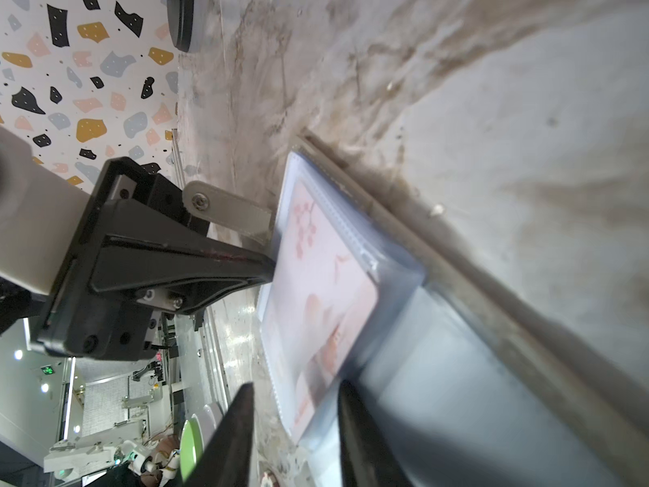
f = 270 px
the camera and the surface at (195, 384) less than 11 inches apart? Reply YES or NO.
NO
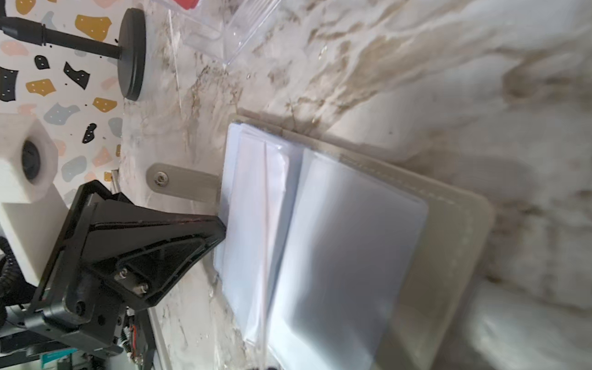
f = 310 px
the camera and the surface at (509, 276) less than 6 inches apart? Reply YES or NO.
YES
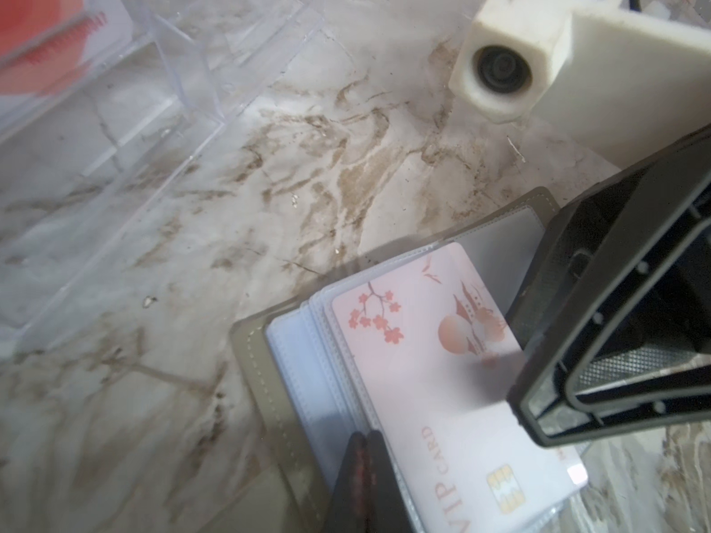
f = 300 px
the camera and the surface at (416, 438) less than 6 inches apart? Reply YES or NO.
YES
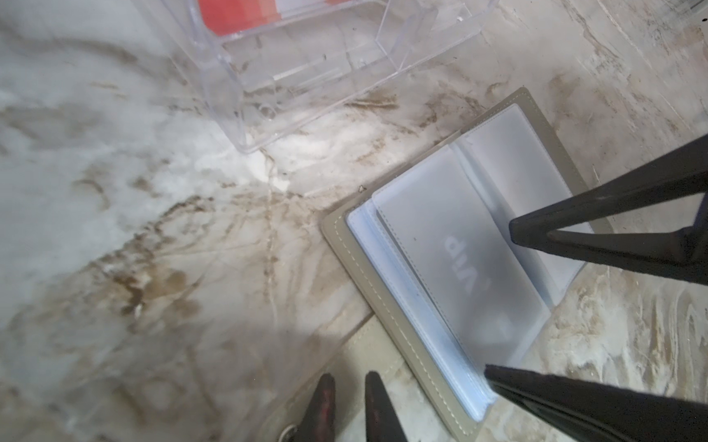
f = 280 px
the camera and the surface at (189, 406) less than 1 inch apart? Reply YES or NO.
NO
